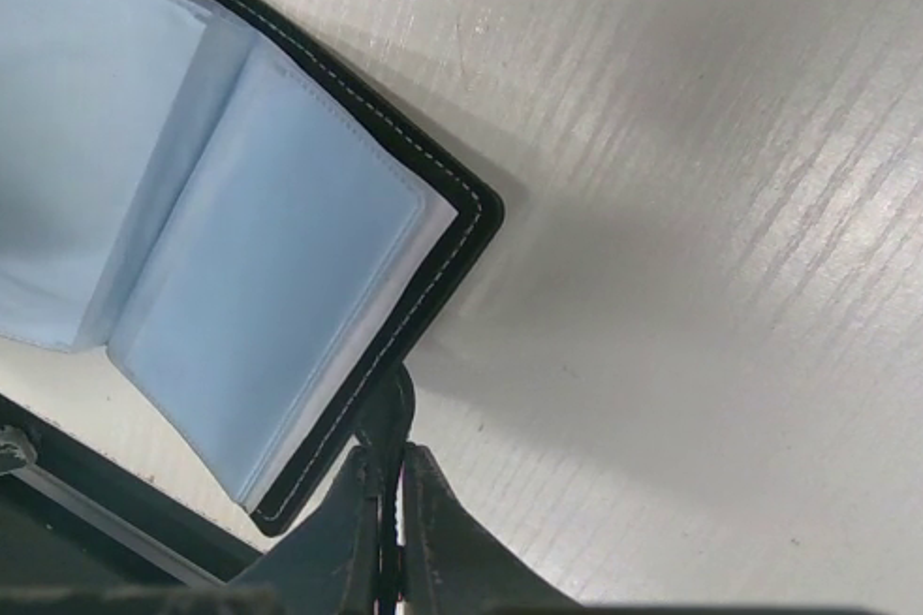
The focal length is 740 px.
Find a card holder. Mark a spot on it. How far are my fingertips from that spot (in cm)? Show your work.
Where the fingertips would meet: at (393, 459), depth ≈ 14.9 cm
Card holder: at (121, 160), depth ≈ 17.2 cm
Forward = object depth - fingertip depth = 17.2 - 14.9 = 2.3 cm
Right of the fingertips ≈ -6.4 cm
Down from the fingertips ≈ -6.7 cm
Distance = √(forward² + right² + down²) = √(2.3² + (-6.4)² + (-6.7)²) = 9.5 cm
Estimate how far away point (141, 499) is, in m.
0.229
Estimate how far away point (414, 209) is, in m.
0.137
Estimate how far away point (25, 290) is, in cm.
18.2
